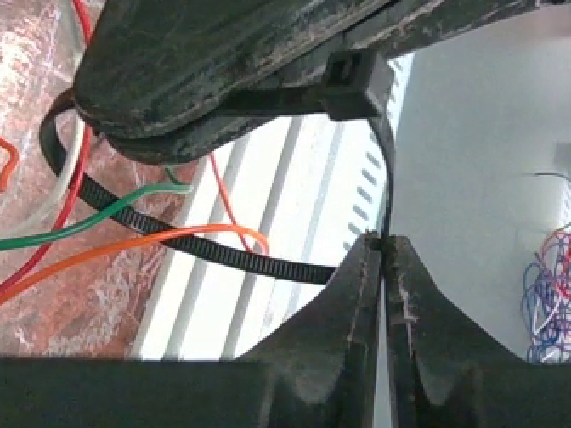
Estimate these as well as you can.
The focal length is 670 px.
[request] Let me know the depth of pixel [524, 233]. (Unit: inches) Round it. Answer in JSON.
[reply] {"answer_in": 22}
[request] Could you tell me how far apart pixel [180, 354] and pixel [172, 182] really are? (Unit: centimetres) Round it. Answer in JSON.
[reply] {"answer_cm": 7}
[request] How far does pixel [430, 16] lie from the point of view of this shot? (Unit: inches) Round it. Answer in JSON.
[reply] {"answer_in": 4}
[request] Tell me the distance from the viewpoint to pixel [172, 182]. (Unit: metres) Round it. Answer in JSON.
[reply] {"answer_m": 0.27}
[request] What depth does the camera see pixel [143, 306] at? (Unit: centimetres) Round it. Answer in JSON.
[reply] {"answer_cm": 26}
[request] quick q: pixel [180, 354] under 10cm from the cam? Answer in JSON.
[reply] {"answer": false}
